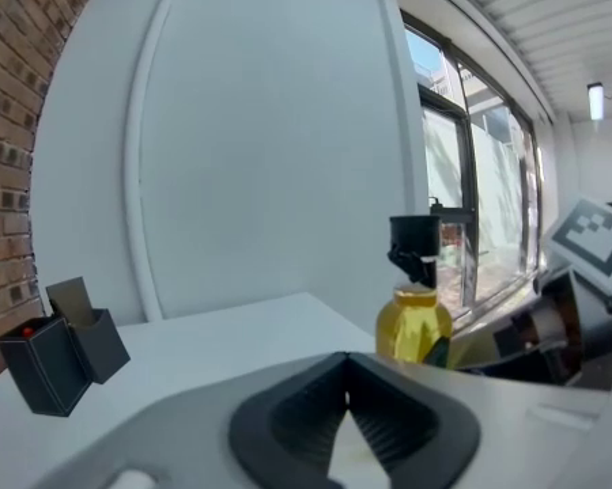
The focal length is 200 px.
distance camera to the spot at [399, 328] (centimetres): 11.0
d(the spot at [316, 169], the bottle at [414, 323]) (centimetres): 55.3
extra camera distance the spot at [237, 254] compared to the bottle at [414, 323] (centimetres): 43.3
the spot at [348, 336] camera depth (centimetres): 34.5
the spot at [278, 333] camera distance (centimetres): 37.9
